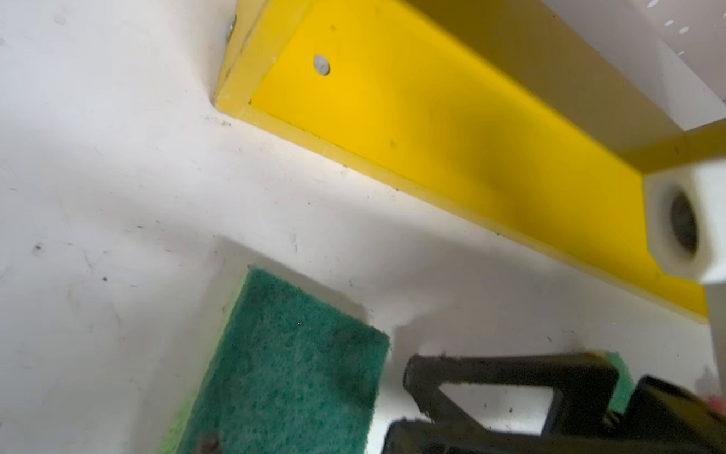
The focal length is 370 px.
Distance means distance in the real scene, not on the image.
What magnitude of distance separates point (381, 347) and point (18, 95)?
16.1 cm

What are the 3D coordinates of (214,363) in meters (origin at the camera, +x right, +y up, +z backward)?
(-0.052, -0.045, -0.122)

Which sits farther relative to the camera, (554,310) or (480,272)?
(554,310)

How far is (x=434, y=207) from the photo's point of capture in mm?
225

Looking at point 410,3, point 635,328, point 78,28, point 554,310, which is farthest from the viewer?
point 635,328

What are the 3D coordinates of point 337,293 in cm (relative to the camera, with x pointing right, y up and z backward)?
(-1.3, -2.9, -17.3)

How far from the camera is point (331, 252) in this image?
176 mm

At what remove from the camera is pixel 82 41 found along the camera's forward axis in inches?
4.98

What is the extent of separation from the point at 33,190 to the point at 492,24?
0.287 m

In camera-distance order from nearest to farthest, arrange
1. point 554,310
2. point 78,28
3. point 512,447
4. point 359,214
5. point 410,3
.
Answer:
point 512,447
point 78,28
point 359,214
point 410,3
point 554,310

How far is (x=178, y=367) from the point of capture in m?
0.125

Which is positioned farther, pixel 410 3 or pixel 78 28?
pixel 410 3

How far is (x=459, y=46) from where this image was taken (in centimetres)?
24.9

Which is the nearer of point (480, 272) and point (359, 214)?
point (359, 214)

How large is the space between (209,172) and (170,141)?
0.062 feet

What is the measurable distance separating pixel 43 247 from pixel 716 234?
20.4cm

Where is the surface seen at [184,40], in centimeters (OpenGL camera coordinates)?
(-7.8, 7.6, -15.2)

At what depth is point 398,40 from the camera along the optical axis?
21.5cm

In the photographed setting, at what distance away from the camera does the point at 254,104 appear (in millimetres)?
153

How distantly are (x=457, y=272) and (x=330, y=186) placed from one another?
9.3cm

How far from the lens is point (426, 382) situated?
0.560 feet

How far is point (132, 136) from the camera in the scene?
0.428 feet

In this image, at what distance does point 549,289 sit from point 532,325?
0.033 m
